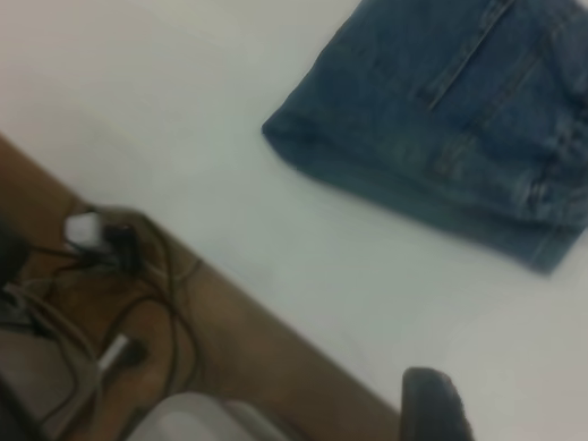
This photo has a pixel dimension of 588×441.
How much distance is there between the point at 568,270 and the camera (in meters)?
0.52

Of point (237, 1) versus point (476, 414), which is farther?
point (237, 1)

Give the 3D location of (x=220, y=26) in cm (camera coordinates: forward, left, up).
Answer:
(66.4, 7.0, 18.5)

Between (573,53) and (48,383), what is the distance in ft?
1.68

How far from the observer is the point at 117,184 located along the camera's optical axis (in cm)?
65.1

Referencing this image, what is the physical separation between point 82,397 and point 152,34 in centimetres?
35.0

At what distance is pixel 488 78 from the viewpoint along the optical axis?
56.8cm

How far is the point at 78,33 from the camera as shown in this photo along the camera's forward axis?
708 mm

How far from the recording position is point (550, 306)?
0.52m

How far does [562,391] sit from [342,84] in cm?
30.4

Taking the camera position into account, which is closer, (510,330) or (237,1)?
(510,330)

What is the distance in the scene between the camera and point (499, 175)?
50.8 centimetres

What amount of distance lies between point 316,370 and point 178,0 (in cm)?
38.5

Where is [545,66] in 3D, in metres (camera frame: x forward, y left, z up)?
(0.536, -0.193, 0.118)

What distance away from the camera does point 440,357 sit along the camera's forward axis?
527 millimetres

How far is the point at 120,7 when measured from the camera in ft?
2.30
